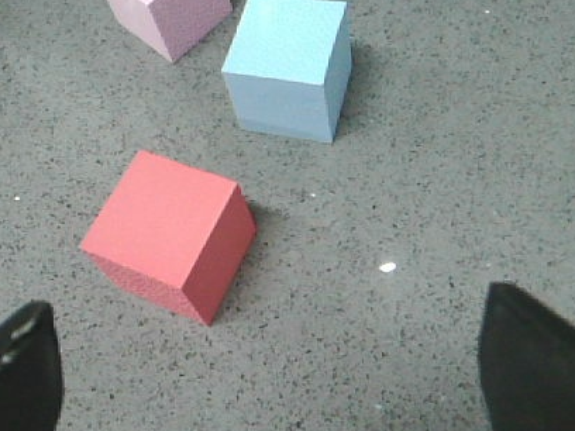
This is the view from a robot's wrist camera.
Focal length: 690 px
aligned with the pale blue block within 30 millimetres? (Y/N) Y
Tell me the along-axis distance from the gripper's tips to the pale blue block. 280 millimetres
